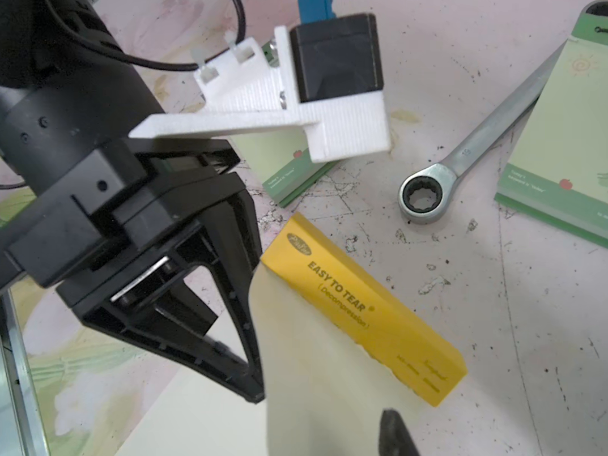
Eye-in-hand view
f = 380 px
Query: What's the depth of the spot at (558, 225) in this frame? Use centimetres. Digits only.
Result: 23.6
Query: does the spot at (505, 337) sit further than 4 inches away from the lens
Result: Yes
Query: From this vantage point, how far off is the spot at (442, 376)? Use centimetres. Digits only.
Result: 14.9
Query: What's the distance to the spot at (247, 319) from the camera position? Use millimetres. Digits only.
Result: 157
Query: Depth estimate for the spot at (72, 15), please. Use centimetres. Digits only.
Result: 14.6
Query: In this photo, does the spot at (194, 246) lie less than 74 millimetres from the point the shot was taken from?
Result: No
